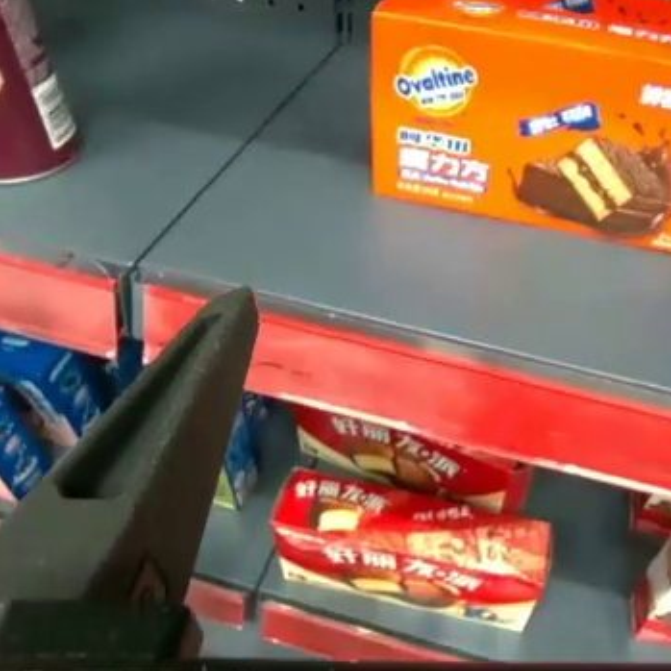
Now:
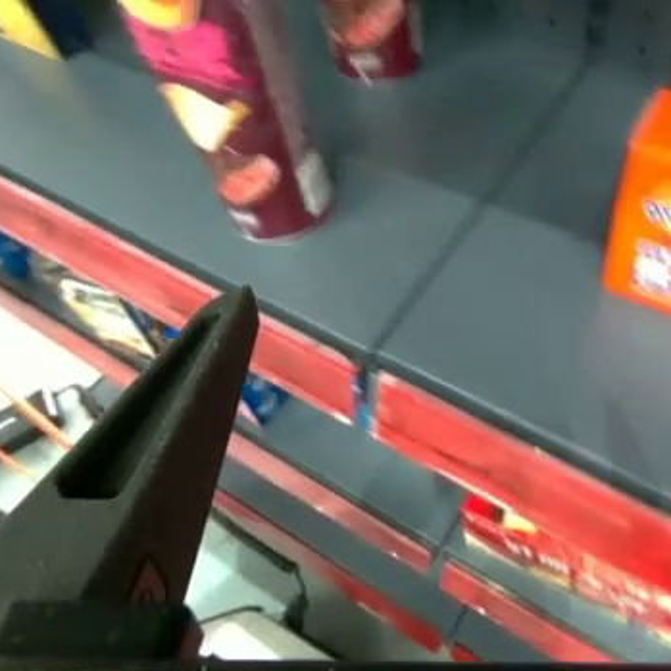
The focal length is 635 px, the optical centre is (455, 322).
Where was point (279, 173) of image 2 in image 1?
[8, 85]
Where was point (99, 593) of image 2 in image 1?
on the gripper
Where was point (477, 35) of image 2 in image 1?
[230, 26]
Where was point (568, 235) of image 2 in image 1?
[334, 158]
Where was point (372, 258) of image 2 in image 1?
[128, 188]
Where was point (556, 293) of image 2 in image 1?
[328, 199]
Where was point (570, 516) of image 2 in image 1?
[368, 387]
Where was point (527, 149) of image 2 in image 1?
[288, 102]
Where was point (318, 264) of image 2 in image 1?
[64, 196]
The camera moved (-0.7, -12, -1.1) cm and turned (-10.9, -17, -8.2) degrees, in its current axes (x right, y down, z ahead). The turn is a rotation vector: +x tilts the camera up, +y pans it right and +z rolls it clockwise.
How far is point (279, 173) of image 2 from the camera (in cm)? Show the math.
In image 1: (8, 85)
Lens distortion: small
Without the rotation = (8, 85) rotated by (10.9, 17, 8.2) degrees = (262, -66)
Shift in y = -66 − 173 = -239 px
Pixels from centre = -66 − 322 = -388 px
Depth = (focal length × move down − pixels from centre × move ahead) ÷ shift = (635 × (-12) − (-388) × (-1.1)) ÷ (-239) = (-7620 − 426.8) ÷ (-239) = -8046.8 ÷ (-239) = 33.7 cm
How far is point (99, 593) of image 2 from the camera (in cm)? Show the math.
In image 1: it moves with the camera, so can't triangulate
Estimated depth ≈ 6.7 cm
